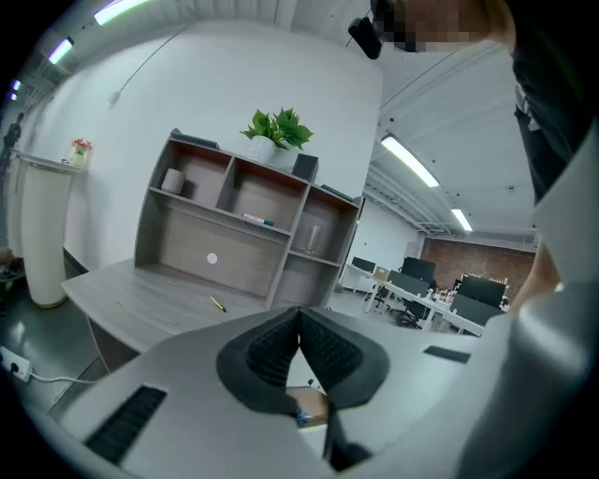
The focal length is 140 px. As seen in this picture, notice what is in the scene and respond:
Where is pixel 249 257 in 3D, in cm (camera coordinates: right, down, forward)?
(-22.7, 8.8, 63.5)

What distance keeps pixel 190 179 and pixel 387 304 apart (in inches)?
169.11

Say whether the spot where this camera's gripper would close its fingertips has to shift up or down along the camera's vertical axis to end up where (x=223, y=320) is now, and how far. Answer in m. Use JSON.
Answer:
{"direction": "down", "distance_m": 0.214}

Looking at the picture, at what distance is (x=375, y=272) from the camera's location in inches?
105.44

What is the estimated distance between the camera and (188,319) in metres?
0.324

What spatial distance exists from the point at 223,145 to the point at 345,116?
2.352 feet

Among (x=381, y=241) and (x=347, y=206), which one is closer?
(x=347, y=206)

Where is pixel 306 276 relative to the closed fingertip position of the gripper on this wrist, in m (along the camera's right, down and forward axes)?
(0.034, 0.139, 0.598)

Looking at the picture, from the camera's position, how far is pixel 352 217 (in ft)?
2.055

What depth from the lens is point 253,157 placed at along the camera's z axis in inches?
18.65

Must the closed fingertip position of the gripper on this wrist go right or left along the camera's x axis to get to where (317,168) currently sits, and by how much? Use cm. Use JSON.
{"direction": "right", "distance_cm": 7.9}

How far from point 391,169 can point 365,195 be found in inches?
49.01

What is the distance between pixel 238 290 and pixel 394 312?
393.3 centimetres

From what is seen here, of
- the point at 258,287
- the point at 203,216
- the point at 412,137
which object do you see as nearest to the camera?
the point at 203,216

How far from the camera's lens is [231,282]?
2.054ft

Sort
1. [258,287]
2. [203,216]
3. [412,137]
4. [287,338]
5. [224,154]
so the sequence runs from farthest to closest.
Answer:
[412,137] > [258,287] > [203,216] > [224,154] > [287,338]

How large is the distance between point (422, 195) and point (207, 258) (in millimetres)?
4029

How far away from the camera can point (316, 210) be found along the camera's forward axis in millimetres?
682

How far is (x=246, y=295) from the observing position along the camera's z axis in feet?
2.017

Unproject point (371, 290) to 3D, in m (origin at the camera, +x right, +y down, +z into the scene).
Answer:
(2.148, 1.526, 3.767)

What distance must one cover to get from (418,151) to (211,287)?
2948 mm

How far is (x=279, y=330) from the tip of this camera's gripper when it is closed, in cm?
3.6

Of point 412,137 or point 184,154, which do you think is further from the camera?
point 412,137

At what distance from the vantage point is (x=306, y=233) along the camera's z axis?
683 millimetres

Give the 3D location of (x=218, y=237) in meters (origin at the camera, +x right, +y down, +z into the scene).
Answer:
(-0.362, -0.008, 0.592)

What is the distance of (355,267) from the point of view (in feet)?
10.771
